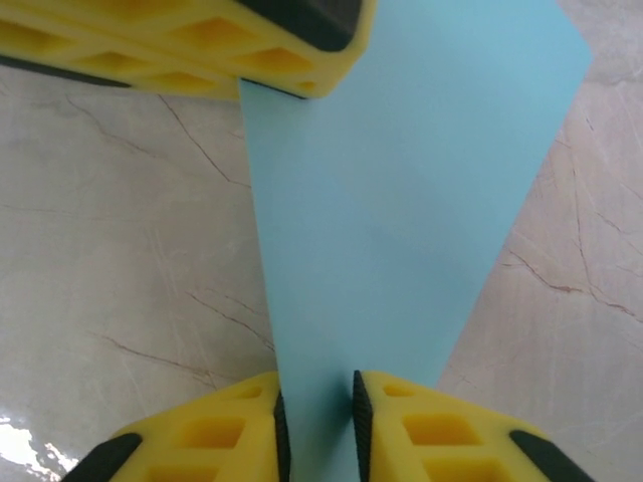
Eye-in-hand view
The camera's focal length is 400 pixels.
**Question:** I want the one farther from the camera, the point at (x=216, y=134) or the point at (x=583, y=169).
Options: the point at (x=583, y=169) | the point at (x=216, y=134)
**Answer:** the point at (x=583, y=169)

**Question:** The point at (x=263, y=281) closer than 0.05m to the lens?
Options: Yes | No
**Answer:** No

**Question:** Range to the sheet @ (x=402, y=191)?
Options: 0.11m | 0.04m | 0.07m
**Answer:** 0.11m

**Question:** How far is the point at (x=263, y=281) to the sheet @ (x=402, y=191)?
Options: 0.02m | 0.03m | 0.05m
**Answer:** 0.05m

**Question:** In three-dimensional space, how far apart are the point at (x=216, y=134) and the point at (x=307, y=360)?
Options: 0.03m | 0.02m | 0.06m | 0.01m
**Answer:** 0.06m

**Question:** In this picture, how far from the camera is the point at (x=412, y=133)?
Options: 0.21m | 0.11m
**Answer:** 0.11m

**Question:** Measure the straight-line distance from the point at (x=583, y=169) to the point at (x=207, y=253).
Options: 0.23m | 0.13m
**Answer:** 0.13m

